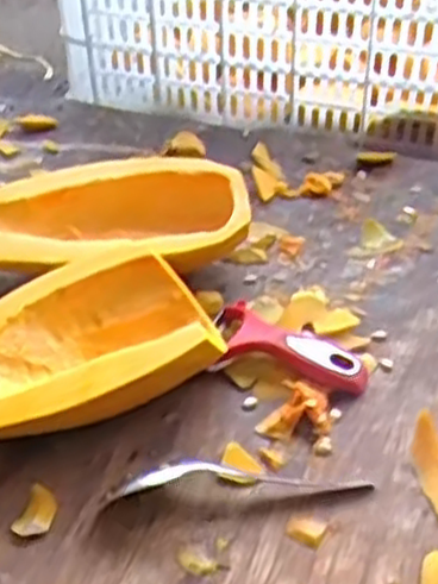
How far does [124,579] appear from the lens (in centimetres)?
49.7

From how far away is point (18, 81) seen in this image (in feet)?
5.980

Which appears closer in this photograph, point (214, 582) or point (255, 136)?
point (214, 582)

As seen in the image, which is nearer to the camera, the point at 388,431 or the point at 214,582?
the point at 214,582

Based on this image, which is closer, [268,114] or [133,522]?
[133,522]

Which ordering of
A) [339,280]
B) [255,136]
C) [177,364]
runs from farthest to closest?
[255,136] > [339,280] > [177,364]

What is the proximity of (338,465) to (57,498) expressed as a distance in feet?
0.585

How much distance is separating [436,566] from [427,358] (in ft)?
0.578

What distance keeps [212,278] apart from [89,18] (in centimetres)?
44.2

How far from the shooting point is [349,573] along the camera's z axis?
1.627 ft

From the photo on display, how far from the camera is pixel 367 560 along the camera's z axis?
50.1 cm

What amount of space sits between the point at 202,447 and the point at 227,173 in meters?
0.235

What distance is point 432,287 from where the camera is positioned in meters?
0.688

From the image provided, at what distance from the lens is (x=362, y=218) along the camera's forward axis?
76.1 centimetres

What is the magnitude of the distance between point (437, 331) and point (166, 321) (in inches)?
8.16

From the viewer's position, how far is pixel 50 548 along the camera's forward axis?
0.514 metres

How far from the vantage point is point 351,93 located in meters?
0.934

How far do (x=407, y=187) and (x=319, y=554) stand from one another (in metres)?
0.402

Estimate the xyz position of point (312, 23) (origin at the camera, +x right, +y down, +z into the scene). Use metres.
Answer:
(0.099, -0.287, 0.900)

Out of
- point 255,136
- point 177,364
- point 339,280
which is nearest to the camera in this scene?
point 177,364

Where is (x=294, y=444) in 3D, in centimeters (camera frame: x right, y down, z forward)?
(5.0, 10.0, 56.8)

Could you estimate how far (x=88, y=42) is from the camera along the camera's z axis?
1001mm

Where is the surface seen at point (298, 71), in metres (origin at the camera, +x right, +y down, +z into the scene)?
(0.088, -0.245, 0.944)
